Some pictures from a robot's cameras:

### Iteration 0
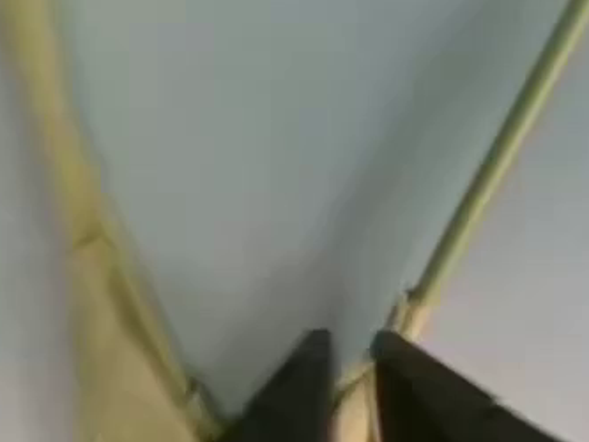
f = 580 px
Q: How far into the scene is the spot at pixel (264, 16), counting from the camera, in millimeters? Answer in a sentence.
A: In camera coordinates, the spot at pixel (264, 16) has a depth of 110 mm.
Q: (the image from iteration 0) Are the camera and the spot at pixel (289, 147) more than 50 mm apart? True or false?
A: true
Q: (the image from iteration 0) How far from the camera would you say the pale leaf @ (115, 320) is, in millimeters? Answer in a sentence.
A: From the look of it, the pale leaf @ (115, 320) is 138 mm from the camera.

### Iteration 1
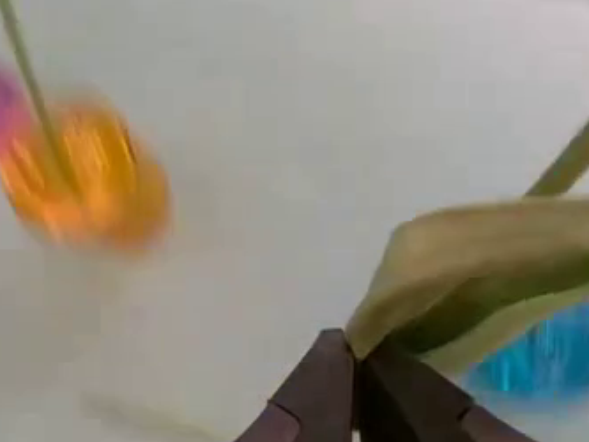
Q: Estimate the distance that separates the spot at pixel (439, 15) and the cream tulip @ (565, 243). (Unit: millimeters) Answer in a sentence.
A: The segment joining the spot at pixel (439, 15) and the cream tulip @ (565, 243) has a length of 305 mm.
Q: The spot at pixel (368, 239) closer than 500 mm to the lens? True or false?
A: true

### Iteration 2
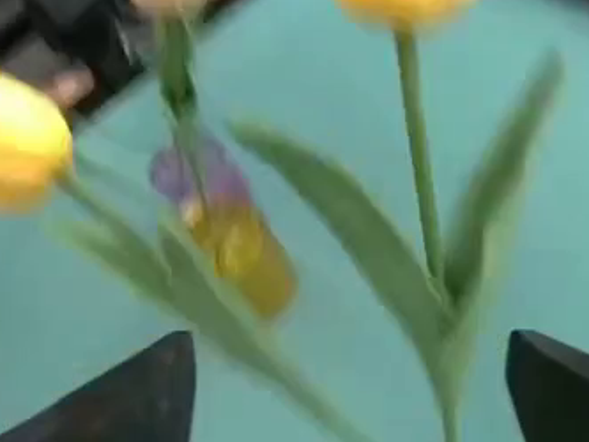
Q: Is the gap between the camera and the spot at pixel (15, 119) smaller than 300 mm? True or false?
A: true
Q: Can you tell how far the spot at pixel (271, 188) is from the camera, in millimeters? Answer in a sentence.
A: The distance from the camera to the spot at pixel (271, 188) comes out to 525 mm.
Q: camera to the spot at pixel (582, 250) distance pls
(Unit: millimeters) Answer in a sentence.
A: The distance between the lens and the spot at pixel (582, 250) is 372 mm.
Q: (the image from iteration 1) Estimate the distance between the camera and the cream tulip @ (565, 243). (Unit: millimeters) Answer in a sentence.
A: The distance from the camera to the cream tulip @ (565, 243) is 107 mm.
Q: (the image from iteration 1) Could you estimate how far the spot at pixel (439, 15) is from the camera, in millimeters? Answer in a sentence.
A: Looking through the camera, the spot at pixel (439, 15) is about 376 mm away.
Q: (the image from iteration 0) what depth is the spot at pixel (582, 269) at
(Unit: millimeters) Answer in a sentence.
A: The photo places the spot at pixel (582, 269) at a depth of 131 mm.
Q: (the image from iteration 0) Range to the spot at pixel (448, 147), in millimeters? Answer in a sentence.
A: The z-distance from the camera to the spot at pixel (448, 147) is 119 mm.
